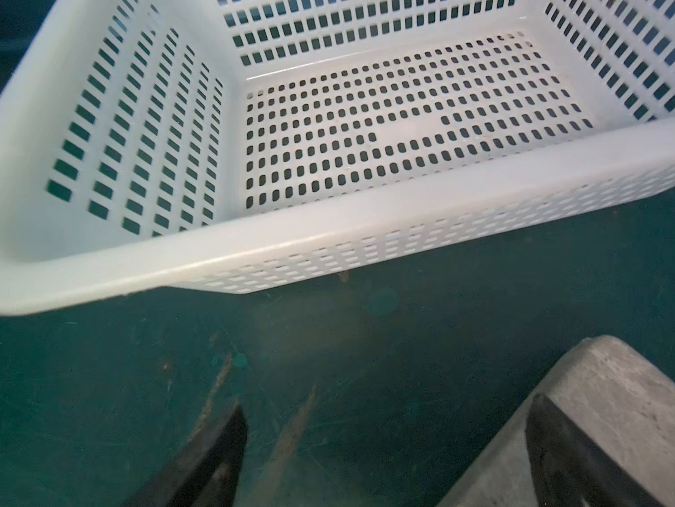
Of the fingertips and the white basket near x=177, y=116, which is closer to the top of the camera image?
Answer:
the white basket near x=177, y=116
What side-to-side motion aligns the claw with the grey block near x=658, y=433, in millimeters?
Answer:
right: 104
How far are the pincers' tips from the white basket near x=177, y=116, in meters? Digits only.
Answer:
0.196
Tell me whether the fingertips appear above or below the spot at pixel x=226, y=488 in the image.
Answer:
above
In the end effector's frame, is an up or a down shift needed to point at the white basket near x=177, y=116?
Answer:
up
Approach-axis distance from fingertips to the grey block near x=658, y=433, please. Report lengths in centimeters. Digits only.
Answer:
0.6
